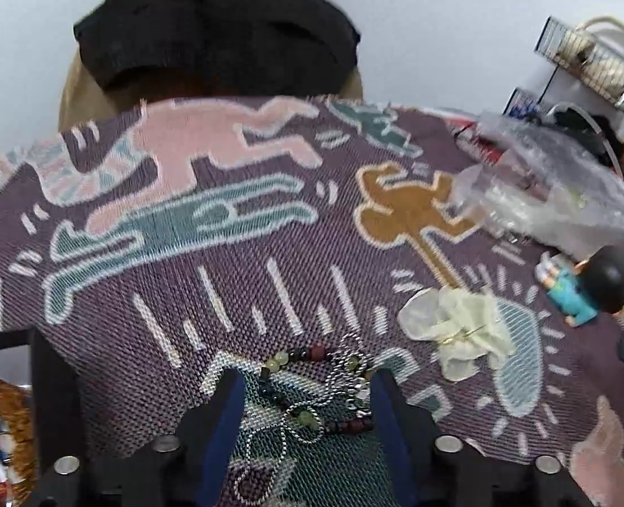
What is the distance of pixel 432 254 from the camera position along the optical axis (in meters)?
0.29

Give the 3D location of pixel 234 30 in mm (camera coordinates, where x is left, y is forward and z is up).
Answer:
(120, 464, 362)

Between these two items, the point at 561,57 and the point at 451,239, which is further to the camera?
the point at 561,57

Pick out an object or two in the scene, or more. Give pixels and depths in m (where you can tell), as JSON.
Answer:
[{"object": "clear plastic bag", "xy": [544, 192]}, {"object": "black jacket", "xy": [212, 30], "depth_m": 0.450}, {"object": "black-haired figurine", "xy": [583, 287], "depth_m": 0.253}, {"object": "patterned purple cloth", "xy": [246, 278], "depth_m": 0.234}, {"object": "crumpled pale glove", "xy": [462, 326], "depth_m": 0.216}]

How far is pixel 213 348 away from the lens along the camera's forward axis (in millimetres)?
193

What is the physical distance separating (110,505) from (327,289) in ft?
0.65

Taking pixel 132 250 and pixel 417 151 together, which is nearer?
pixel 132 250

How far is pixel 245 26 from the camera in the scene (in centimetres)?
46.6

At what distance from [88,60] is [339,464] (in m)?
0.55

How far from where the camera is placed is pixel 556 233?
275 mm

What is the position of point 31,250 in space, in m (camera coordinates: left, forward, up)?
(0.221, 0.208, 0.009)

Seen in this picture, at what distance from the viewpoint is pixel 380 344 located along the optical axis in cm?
21.9

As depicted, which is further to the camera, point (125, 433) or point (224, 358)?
point (224, 358)

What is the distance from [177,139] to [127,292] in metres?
0.18

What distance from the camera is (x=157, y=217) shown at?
0.25 metres

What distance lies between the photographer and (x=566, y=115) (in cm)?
49.1

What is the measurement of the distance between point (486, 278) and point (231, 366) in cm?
22.9

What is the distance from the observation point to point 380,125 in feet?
1.40
